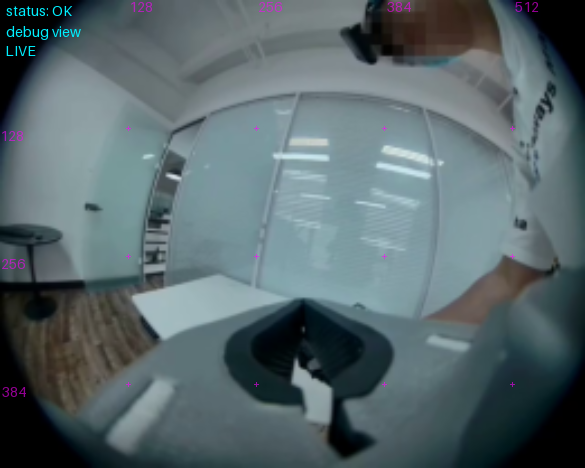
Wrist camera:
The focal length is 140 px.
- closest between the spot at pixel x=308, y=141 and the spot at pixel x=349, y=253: The spot at pixel x=349, y=253.
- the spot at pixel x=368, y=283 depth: 26.5 inches.
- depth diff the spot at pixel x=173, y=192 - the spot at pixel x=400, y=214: 80.6 inches.
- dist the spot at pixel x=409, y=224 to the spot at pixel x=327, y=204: 19.5 inches.
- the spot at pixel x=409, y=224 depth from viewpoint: 26.2 inches.
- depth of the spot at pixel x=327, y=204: 30.5 inches.
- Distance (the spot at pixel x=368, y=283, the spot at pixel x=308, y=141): 38.8 inches.
